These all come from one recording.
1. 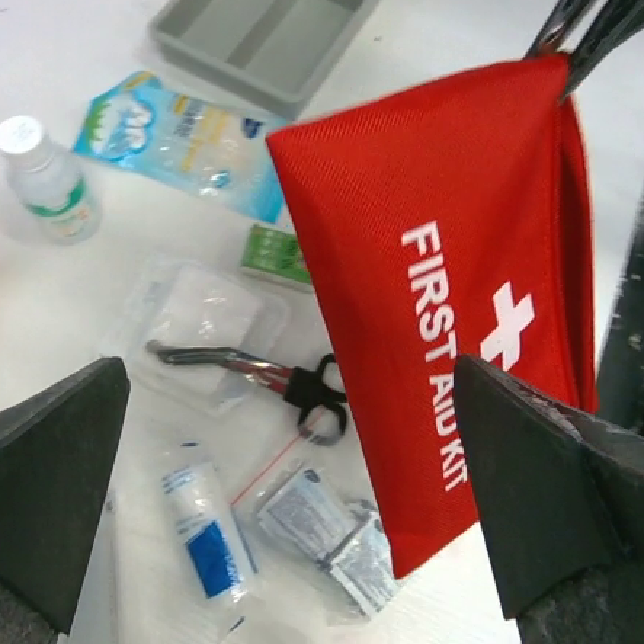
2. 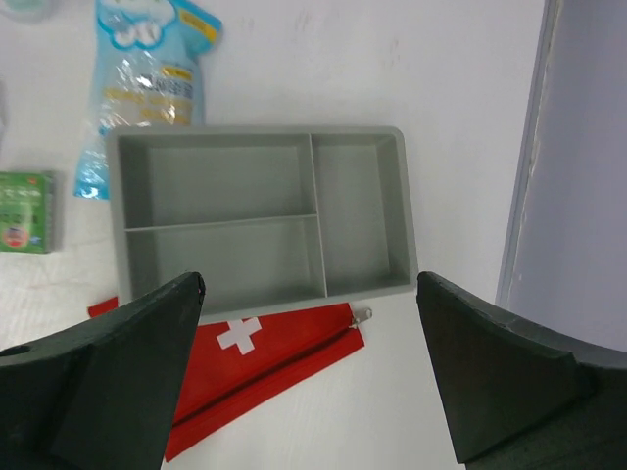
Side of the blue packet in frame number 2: left.
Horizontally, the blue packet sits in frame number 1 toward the left.
